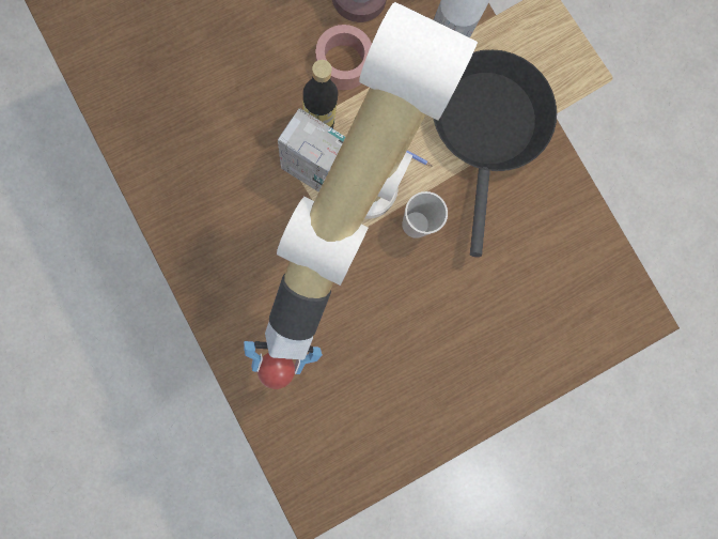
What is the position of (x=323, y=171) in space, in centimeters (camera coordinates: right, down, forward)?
(-6.0, -16.3, 101.8)

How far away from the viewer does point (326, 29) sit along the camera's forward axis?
3.957 feet

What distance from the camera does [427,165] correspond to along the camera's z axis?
1.183 metres

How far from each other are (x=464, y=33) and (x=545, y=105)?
223mm

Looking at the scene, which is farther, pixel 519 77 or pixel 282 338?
pixel 519 77

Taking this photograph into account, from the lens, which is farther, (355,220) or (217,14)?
(217,14)

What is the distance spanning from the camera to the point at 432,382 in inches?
44.69

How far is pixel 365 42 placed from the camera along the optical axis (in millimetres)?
1159

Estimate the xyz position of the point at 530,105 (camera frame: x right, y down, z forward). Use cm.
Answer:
(33.6, -32.2, 121.8)

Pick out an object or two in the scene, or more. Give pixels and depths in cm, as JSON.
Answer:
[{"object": "cup", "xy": [424, 214], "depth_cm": 116.5}, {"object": "pan", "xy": [497, 121], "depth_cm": 120.8}, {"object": "box", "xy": [309, 149], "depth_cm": 100.4}, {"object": "bottle", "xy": [321, 94], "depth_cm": 100.6}]

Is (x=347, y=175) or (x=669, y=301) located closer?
(x=347, y=175)

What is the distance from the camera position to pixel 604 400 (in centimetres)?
181.1

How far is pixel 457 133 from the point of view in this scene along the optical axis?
1.198m

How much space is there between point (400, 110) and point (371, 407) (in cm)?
63.8

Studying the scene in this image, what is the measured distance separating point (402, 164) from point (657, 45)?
4.692ft

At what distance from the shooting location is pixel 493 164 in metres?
1.193

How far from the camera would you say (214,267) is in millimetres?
1126

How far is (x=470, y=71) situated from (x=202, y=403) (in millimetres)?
1126
